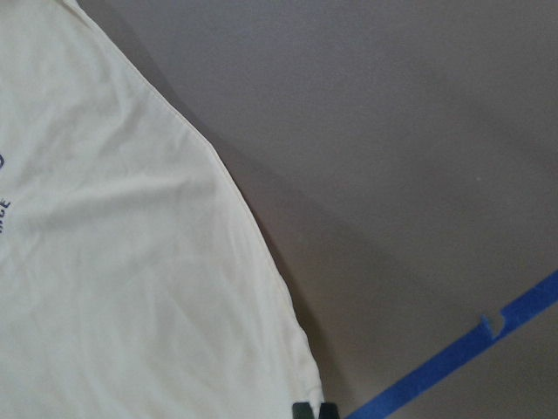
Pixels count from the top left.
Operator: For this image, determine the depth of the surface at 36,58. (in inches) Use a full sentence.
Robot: The scene depth at the surface at 36,58 is 11in.
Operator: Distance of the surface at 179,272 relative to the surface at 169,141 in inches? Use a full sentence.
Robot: The straight-line distance between the surface at 169,141 and the surface at 179,272 is 3in.
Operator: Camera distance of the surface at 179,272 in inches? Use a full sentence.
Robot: The scene depth at the surface at 179,272 is 9in.
